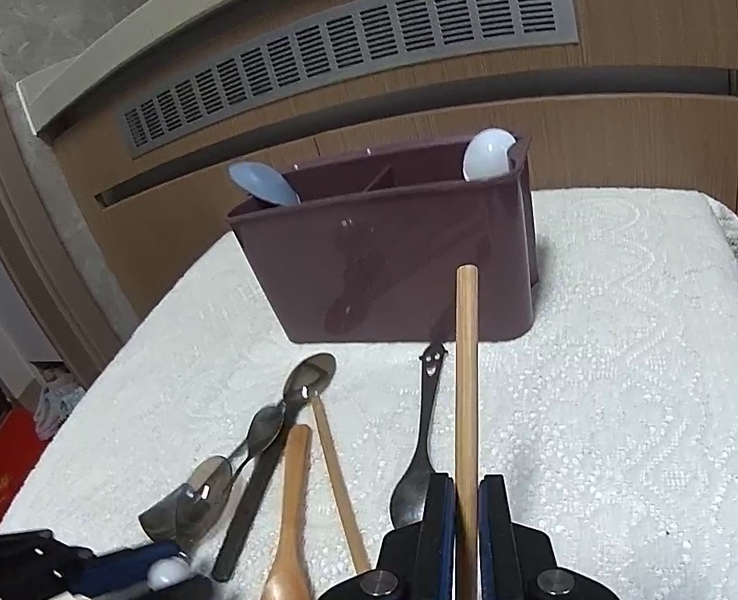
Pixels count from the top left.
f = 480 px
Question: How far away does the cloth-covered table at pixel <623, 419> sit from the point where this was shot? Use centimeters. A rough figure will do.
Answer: 21

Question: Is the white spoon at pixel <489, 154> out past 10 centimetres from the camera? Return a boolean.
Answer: true

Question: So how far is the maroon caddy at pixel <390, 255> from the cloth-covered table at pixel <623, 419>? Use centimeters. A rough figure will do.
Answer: 15

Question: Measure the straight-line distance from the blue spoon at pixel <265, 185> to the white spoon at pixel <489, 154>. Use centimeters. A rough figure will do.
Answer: 15

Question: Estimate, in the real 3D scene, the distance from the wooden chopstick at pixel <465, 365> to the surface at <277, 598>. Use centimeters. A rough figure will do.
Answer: 14

